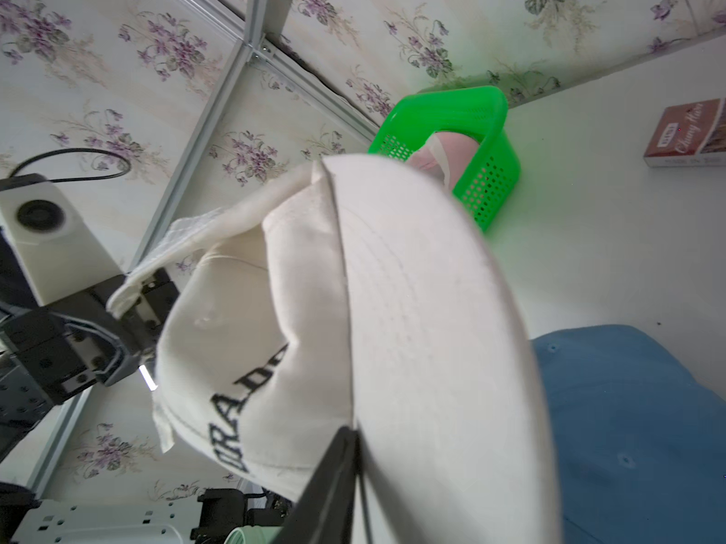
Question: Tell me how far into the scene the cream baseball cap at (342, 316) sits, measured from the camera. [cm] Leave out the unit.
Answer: 10.3

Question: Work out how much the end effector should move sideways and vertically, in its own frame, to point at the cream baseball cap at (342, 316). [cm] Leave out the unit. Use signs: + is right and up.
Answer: -1.7, 2.9

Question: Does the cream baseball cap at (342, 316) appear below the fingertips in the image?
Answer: no

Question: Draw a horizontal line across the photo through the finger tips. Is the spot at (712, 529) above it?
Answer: no

